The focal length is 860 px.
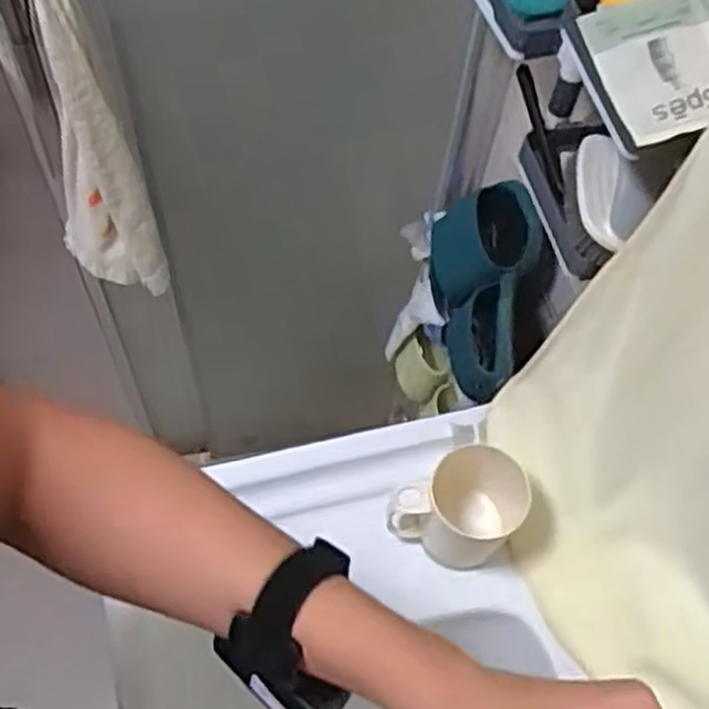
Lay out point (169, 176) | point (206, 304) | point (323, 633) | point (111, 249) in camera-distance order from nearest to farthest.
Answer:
point (323, 633)
point (111, 249)
point (169, 176)
point (206, 304)

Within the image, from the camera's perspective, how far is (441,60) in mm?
1009

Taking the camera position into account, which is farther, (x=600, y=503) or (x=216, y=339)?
(x=216, y=339)

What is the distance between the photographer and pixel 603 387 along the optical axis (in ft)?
2.178

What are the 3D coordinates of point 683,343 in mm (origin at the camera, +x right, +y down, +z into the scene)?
(225, -8, 583)

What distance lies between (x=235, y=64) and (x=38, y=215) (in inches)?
48.45

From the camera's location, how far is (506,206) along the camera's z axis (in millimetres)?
842

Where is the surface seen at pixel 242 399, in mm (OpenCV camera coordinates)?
(-190, 77, 1461)

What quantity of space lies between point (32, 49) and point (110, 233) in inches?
8.29

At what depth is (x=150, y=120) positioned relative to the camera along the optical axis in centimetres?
112.8

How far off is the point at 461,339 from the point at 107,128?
1.481 feet

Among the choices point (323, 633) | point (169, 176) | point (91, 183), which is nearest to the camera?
point (323, 633)

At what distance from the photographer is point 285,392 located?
1.458m

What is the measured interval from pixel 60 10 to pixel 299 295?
69.3cm

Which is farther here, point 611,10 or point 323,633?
point 611,10

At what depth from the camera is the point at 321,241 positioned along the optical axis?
1.296 metres

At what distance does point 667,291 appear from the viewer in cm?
57.6

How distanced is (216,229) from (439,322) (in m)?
0.427

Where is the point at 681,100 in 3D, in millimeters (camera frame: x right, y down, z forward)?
(193, -150, 503)

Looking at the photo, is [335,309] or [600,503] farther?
[335,309]

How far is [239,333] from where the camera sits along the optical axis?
140.5cm

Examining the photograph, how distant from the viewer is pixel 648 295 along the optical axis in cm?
59.1

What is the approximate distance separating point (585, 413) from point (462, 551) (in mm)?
169
